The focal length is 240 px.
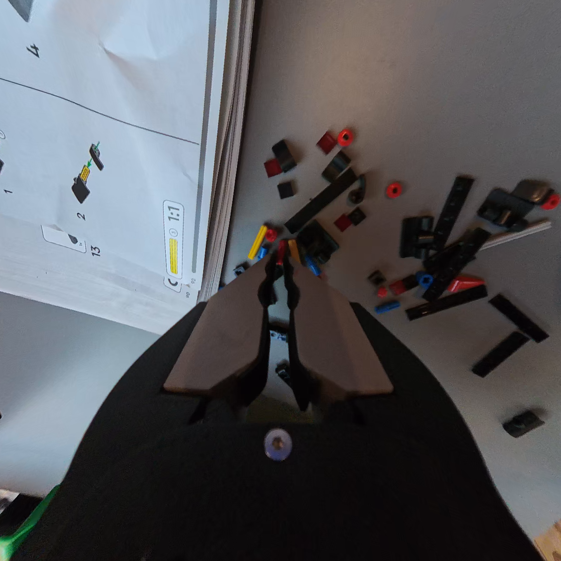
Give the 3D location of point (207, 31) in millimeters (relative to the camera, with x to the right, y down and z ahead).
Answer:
(-26, -89, 84)

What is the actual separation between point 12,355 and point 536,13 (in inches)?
16.09

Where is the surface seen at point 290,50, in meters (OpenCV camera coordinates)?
(0.005, -0.109, 0.112)

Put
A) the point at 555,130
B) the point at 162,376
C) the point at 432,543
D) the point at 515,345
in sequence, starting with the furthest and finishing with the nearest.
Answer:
the point at 515,345, the point at 555,130, the point at 162,376, the point at 432,543

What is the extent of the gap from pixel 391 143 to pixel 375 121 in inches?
0.55

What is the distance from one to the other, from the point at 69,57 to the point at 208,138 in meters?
0.059

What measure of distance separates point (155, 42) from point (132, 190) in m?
0.061

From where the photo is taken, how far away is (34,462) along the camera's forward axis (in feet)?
0.918

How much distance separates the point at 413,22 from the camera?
10.4 cm

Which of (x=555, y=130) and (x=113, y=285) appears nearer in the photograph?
(x=555, y=130)

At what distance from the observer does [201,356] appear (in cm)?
7.3

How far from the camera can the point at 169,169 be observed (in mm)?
110

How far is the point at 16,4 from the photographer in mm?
86

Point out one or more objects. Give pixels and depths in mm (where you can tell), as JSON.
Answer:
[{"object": "small red pin", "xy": [281, 250]}, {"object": "yellow axle", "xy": [257, 242], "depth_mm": 146}, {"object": "open instruction booklet", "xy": [106, 136], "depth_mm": 107}]

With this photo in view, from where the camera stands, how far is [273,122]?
0.124 meters

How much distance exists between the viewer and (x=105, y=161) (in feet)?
0.376

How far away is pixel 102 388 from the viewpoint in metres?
0.218

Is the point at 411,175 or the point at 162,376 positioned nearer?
the point at 162,376
